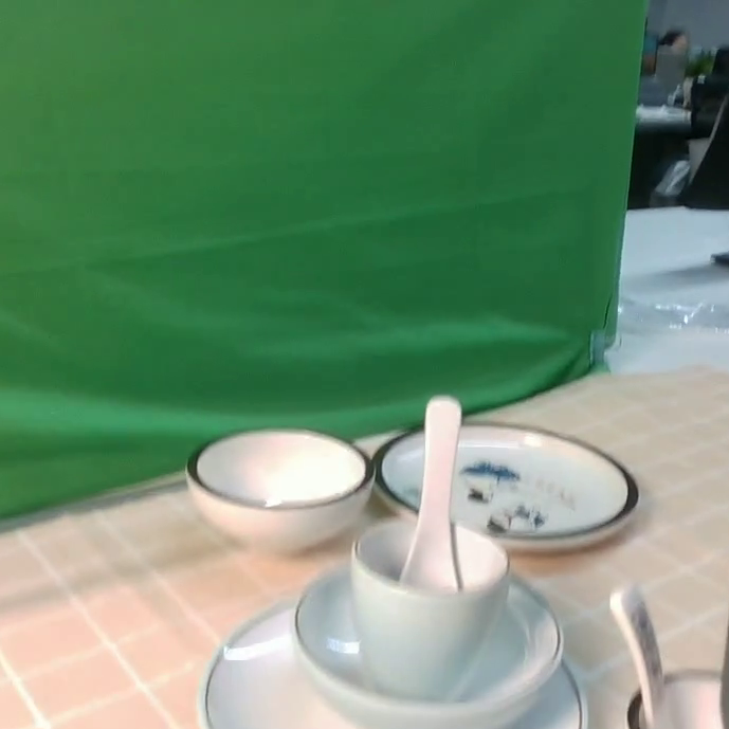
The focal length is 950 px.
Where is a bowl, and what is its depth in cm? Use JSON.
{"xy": [277, 479], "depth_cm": 62.2}
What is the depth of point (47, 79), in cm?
54.6
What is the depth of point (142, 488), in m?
0.654
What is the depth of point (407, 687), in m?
0.434
